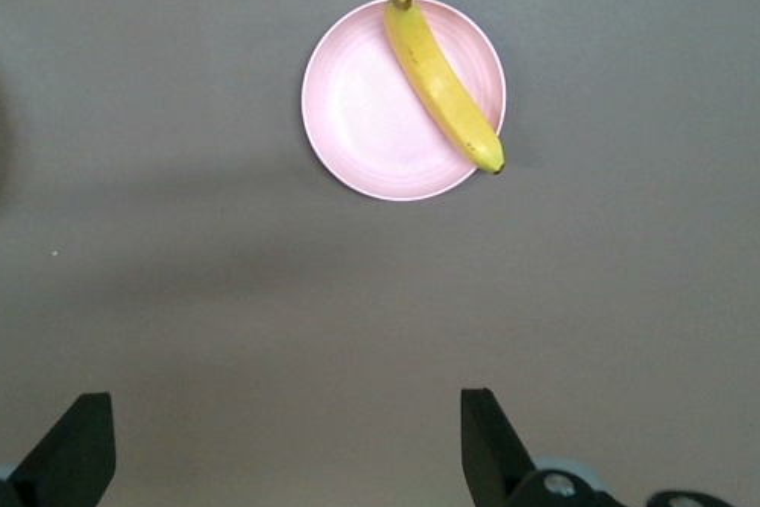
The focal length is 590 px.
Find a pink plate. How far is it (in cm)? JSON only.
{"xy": [375, 137], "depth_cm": 59.7}
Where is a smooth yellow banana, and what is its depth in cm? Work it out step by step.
Pixel: (430, 72)
Opposite edges: (390, 0), (490, 171)
Span in the image = √((490 − 390)² + (171 − 0)²) = 198 px
Actual span ≈ 18.1 cm
Distance from the camera = focal length × actual span / span in the image = 590 × 18.1 / 198 = 53.9 cm
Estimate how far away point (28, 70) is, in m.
0.600
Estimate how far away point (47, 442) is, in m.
0.123
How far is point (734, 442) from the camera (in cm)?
65.1
